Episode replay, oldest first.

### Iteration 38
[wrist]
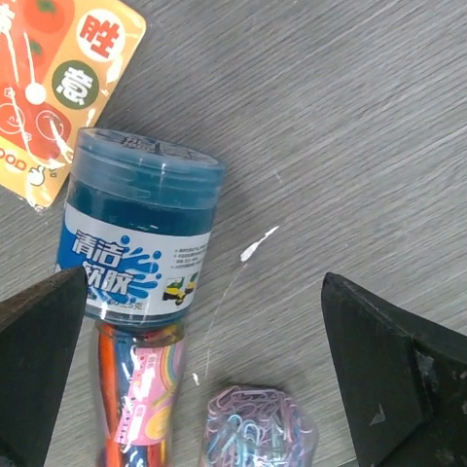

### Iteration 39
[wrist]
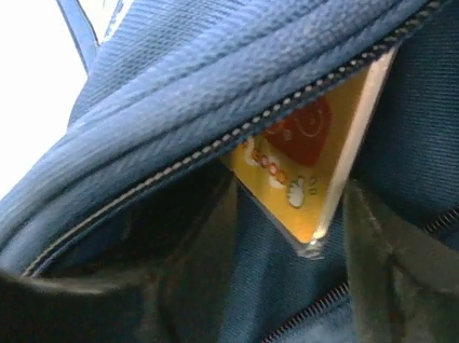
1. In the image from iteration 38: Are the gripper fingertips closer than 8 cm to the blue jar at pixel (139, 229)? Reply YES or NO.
YES
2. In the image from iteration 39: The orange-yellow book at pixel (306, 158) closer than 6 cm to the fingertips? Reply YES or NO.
YES
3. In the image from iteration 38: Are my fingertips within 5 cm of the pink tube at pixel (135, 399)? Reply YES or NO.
NO
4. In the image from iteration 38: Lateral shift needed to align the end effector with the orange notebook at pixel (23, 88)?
Probably 8.6 cm to the left.
